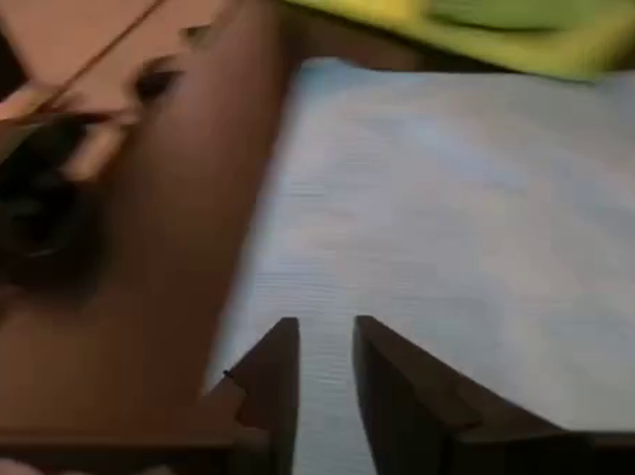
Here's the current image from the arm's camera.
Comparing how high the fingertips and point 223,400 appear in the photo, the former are higher.
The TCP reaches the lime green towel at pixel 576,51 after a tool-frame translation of 129 millimetres to the right, 71 millimetres up and 140 millimetres forward.
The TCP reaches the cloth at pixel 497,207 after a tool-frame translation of 72 millimetres to the right, 12 millimetres up and 76 millimetres forward.
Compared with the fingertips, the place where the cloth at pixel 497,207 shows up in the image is higher.
